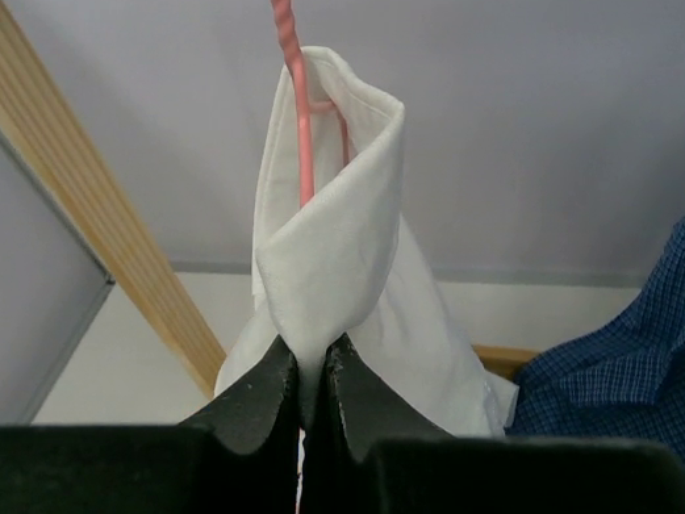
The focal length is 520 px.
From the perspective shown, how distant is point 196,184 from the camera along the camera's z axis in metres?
0.765

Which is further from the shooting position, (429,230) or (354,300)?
(429,230)

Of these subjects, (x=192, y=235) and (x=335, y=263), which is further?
(x=192, y=235)

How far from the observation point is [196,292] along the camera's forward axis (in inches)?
33.34

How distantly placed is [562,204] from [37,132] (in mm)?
582

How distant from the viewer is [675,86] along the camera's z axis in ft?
1.720

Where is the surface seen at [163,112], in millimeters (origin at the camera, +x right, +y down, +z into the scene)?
(-237, -192, 675)

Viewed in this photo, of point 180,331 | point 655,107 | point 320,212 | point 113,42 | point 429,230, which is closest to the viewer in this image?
point 320,212

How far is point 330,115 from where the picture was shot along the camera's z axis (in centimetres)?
16.9

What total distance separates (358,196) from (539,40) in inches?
19.02

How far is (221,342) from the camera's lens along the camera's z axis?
2.510 ft

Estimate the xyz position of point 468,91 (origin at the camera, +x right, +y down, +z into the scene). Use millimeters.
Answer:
(139, -183, 571)

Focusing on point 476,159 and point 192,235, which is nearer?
point 476,159

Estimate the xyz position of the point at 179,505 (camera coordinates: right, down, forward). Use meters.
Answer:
(-0.010, 0.015, 0.030)

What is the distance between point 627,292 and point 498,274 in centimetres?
16.8

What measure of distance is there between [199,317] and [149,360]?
29.5cm

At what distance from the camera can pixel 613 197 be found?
2.094ft

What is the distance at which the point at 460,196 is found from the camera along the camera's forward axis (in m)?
0.684

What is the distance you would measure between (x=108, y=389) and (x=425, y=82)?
23.92 inches

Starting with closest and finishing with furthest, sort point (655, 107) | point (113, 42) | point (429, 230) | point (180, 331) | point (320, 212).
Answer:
1. point (320, 212)
2. point (180, 331)
3. point (655, 107)
4. point (113, 42)
5. point (429, 230)

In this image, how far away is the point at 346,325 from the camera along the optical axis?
0.423ft

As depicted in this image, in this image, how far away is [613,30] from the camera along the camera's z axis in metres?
0.497

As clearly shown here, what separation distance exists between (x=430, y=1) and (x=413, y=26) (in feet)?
0.098
